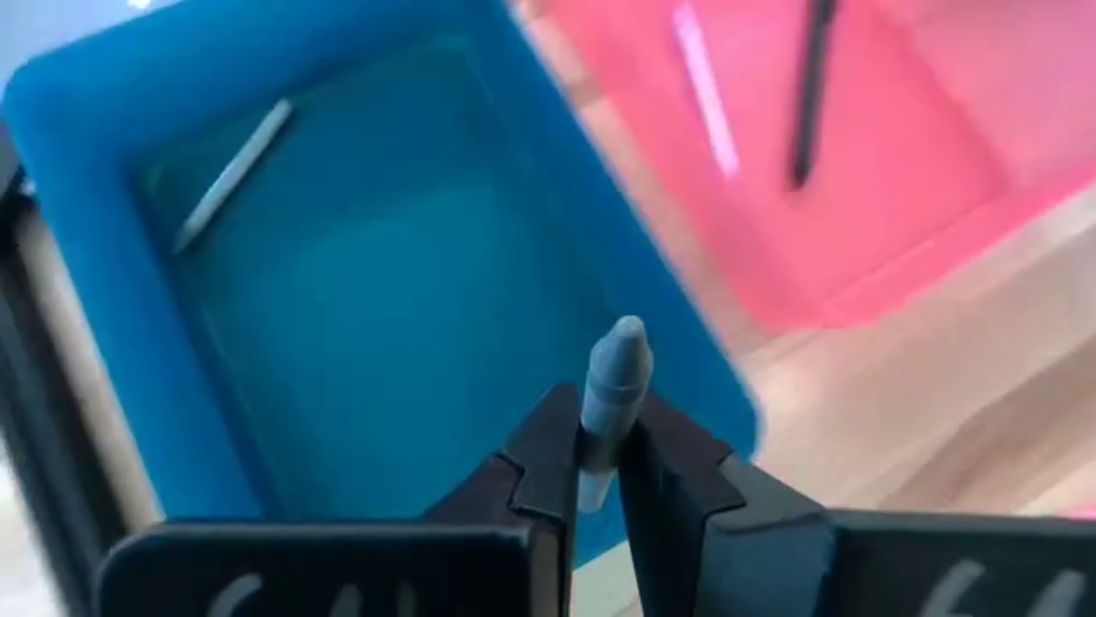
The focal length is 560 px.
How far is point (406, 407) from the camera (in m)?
0.248
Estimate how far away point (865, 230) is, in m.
0.275
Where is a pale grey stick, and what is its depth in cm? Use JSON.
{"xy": [232, 167], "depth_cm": 26.4}
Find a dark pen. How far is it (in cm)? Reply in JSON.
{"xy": [814, 89], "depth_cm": 28.4}
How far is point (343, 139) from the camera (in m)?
0.276
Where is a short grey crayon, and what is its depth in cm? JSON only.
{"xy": [610, 393], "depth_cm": 7.7}
